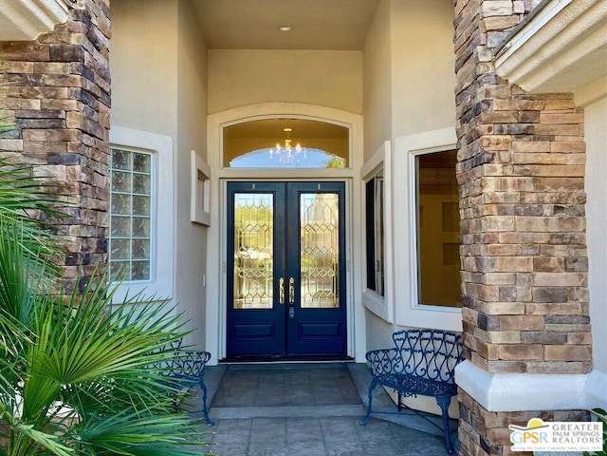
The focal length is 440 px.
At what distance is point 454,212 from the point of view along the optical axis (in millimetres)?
4336

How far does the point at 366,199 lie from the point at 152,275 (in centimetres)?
289

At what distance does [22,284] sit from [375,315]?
4.08 metres

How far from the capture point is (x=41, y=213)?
8.11 ft

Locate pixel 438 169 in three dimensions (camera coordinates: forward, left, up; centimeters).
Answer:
(435, -132, 57)

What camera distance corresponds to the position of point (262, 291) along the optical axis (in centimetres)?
610

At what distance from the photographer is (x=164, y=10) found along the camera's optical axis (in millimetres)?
4359

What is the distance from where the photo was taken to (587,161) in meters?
2.53

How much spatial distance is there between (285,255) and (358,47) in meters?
2.98

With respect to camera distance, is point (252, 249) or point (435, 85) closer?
point (435, 85)

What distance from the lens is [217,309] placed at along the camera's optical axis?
591 cm

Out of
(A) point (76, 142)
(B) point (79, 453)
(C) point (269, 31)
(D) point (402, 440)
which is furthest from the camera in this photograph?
(C) point (269, 31)

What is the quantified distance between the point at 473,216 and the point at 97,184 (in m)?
2.29

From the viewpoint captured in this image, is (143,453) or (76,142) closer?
(143,453)

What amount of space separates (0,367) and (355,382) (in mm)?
3879

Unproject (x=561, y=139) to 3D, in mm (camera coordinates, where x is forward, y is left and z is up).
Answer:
(2551, -1485, 509)

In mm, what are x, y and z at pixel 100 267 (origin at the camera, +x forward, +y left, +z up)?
(2754, 1262, -244)

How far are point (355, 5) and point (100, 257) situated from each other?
394 cm

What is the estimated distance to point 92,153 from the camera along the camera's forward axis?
8.68ft

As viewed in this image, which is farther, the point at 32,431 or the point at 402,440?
the point at 402,440

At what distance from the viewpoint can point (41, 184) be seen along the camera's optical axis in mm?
2395

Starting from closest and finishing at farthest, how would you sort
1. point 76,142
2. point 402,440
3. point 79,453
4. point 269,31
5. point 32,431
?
point 32,431
point 79,453
point 76,142
point 402,440
point 269,31

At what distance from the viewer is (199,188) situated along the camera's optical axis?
562 centimetres
